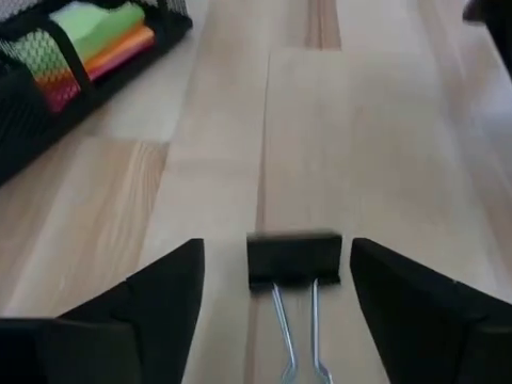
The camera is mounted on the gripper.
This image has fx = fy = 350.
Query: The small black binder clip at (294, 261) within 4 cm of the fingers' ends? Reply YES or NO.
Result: YES
